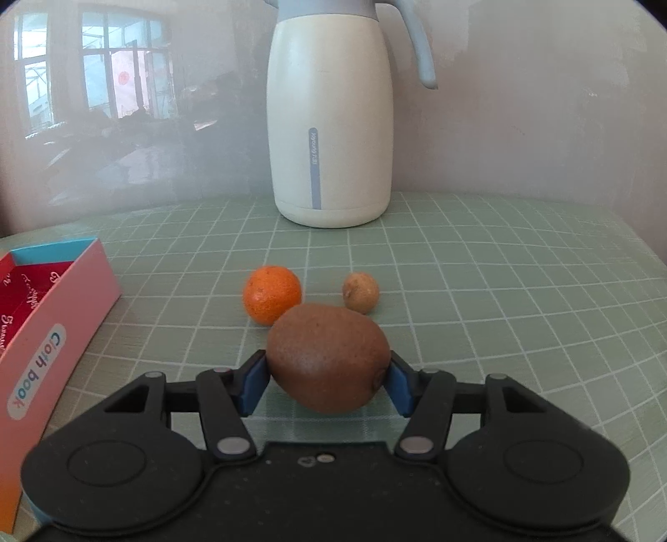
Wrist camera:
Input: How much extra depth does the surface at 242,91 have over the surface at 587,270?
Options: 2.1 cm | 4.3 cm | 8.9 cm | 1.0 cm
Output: 8.9 cm
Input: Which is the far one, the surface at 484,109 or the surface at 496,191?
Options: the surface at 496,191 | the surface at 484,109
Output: the surface at 496,191
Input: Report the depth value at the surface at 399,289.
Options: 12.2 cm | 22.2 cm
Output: 22.2 cm
